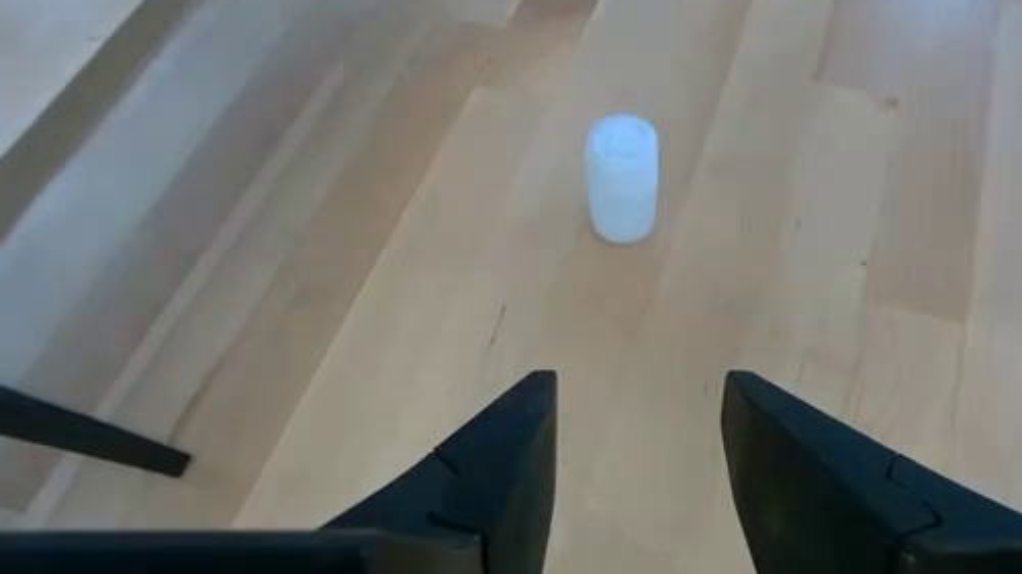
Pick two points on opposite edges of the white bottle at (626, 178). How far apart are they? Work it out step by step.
Actual size ≈ 3.3 cm
Edge pixels: (585, 178), (659, 178)
Size in pixels = 659 − 585 = 74 px
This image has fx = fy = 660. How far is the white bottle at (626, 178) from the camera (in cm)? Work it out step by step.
Depth = focal length × actual size ÷ size in pixels = 660 × 3.3 ÷ 74 = 29.4 cm
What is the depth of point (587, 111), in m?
0.38
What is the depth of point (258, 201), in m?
0.36
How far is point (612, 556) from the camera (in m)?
0.27
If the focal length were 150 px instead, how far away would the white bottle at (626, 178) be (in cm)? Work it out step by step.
Depth = focal length × actual size ÷ size in pixels = 150 × 3.3 ÷ 74 = 6.7 cm
